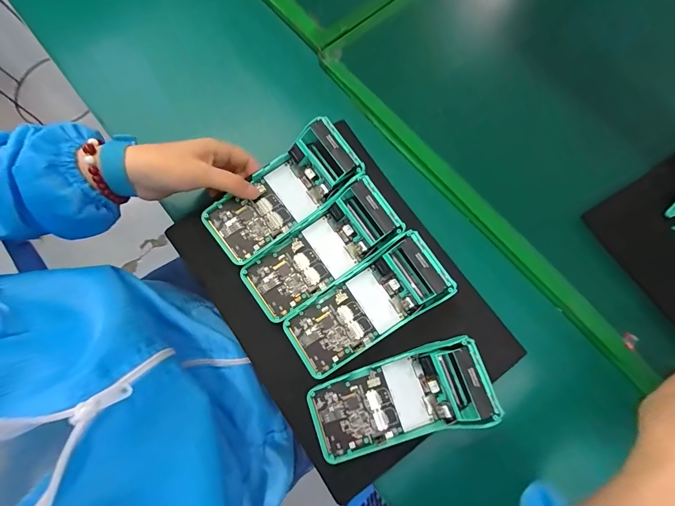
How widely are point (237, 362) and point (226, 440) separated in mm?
78

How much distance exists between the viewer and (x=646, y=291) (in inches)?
14.84

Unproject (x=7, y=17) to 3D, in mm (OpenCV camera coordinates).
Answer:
(-1103, -788, 1102)

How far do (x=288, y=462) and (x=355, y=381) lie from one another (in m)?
0.196

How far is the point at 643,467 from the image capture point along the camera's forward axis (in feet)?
0.820

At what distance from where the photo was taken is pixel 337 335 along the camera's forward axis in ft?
1.164

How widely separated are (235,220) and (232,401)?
20.7cm

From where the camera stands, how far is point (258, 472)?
398 mm

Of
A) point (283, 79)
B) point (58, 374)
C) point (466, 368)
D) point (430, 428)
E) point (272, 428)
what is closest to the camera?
point (58, 374)

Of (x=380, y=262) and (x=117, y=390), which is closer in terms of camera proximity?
(x=117, y=390)

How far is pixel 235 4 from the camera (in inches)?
21.80

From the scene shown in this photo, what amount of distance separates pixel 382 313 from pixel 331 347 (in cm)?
6.6

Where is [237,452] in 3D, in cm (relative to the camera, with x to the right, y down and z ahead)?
(-11.0, 22.1, 36.4)

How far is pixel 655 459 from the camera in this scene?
248 millimetres

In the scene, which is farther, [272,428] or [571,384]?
[272,428]

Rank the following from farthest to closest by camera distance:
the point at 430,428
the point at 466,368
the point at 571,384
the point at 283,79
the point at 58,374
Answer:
1. the point at 283,79
2. the point at 571,384
3. the point at 430,428
4. the point at 466,368
5. the point at 58,374

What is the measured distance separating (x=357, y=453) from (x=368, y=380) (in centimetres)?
6.9

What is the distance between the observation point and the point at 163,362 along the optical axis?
24.3cm

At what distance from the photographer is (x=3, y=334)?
0.219 metres

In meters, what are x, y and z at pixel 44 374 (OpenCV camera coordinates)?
(-0.177, 0.073, 0.200)

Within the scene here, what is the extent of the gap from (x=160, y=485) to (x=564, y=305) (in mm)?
412

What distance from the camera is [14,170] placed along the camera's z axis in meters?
0.280

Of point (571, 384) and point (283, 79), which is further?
point (283, 79)
